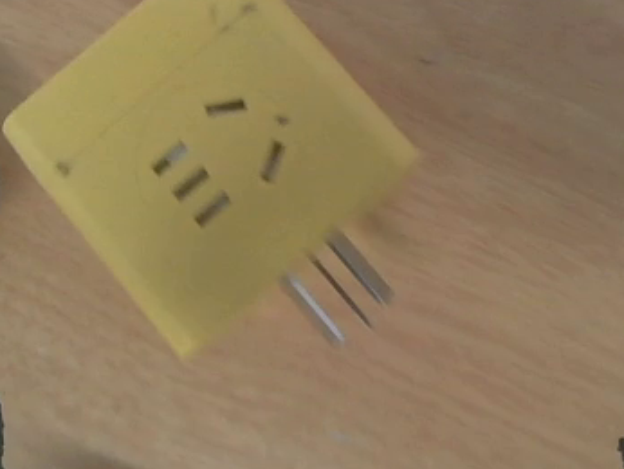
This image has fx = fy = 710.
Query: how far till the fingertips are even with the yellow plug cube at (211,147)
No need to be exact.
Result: roughly 2 inches
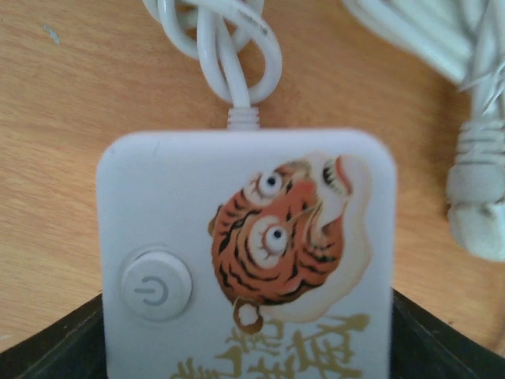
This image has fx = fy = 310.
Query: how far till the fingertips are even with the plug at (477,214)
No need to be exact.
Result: roughly 1 inch
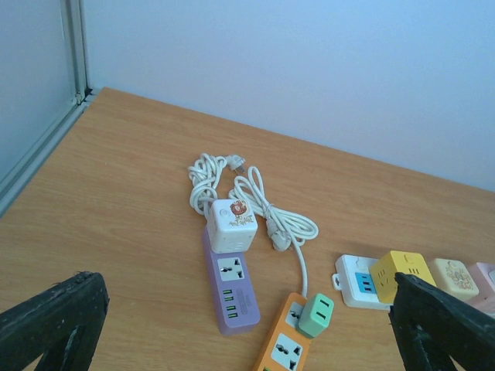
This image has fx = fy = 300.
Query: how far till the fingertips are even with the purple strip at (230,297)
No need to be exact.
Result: roughly 9 inches
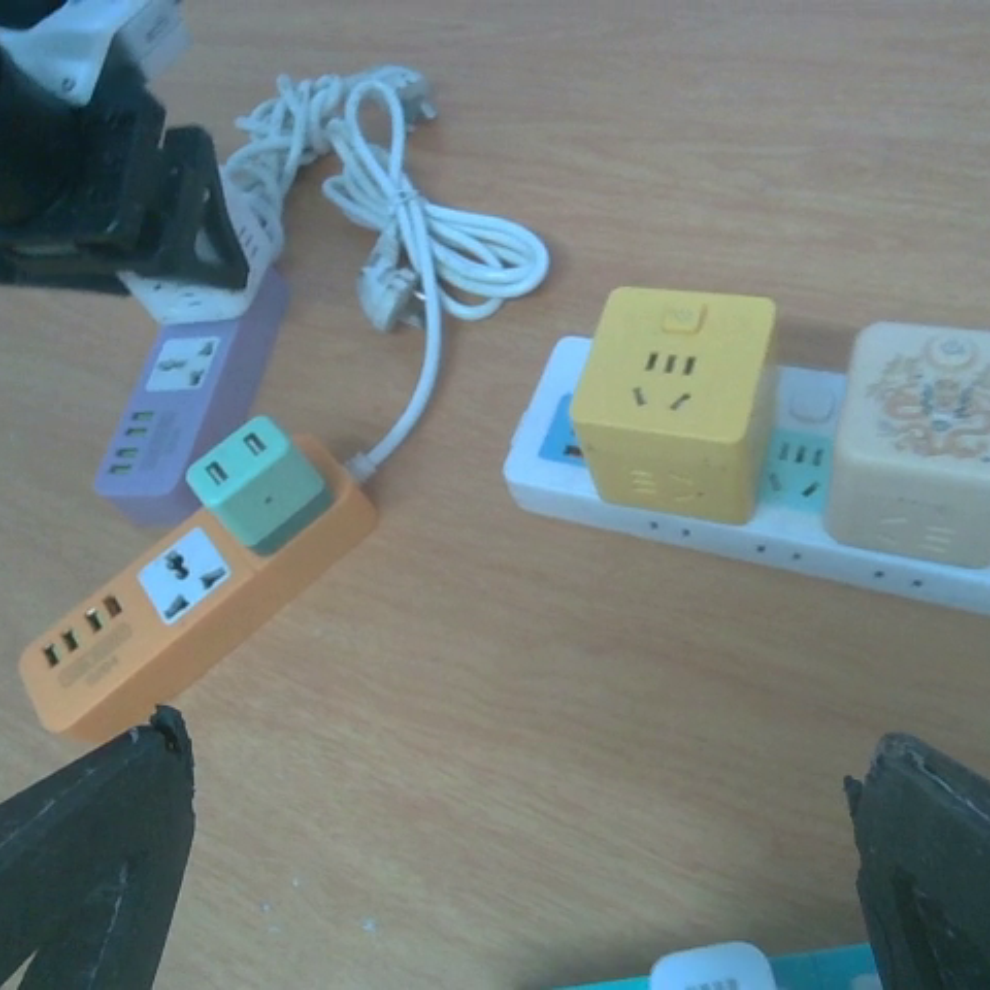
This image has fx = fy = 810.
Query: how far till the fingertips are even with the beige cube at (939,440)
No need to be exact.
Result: roughly 6 inches
